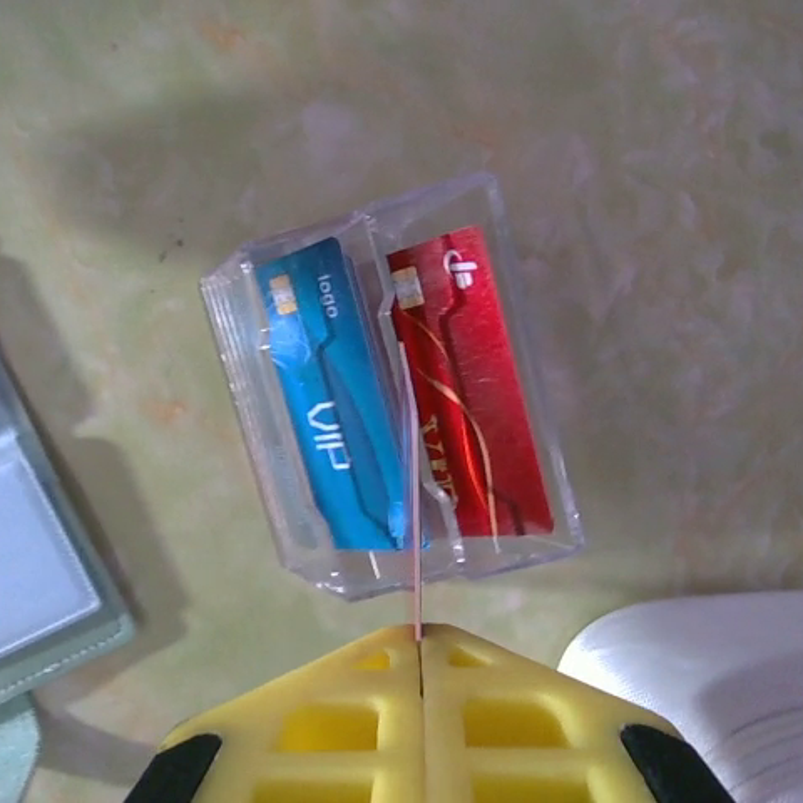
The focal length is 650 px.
<question>Dragging a cursor across the photo from the right edge to the left edge, which would it pass first, the teal-blue credit card @ (320, 347) or the red credit card @ (445, 313)? Format: JSON</question>
<answer>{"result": "the red credit card"}</answer>
<question>Sweeping your eyes across the image from left to right, which do you reach first, the red credit card @ (445, 313) or the teal-blue credit card @ (320, 347)? Format: JSON</question>
<answer>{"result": "the teal-blue credit card"}</answer>
